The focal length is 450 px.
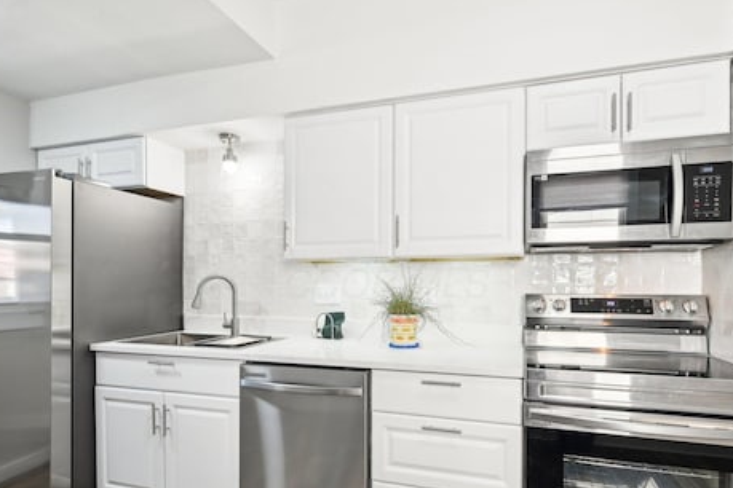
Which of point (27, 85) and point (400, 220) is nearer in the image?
point (400, 220)

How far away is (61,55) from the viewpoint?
2.56 m

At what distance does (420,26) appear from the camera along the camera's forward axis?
2254 mm

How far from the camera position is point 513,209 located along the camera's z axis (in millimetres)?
2028

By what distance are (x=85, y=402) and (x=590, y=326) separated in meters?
2.56

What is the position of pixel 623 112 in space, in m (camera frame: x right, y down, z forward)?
(1.09, -0.55, 1.90)

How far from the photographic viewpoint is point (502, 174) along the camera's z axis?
2060mm

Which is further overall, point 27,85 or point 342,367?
point 27,85

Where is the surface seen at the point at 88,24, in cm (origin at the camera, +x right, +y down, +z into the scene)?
(-130, -101, 226)

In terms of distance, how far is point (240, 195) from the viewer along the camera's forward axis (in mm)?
2964

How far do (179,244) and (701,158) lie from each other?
9.45 feet

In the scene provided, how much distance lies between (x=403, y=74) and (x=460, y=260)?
98cm

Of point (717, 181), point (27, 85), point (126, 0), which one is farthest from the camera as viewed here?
point (27, 85)

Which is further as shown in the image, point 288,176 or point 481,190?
point 288,176

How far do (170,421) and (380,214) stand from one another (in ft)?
4.82

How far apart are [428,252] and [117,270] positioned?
1735 millimetres

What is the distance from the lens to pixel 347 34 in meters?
2.40

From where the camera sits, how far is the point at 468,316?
2336 mm

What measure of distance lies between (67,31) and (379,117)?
1551mm

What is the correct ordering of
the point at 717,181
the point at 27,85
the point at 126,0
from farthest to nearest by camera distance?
the point at 27,85 → the point at 126,0 → the point at 717,181

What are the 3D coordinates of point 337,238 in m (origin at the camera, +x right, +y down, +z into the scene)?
(-0.14, -0.02, 2.34)

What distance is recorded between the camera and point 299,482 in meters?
1.89

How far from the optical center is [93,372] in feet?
7.89
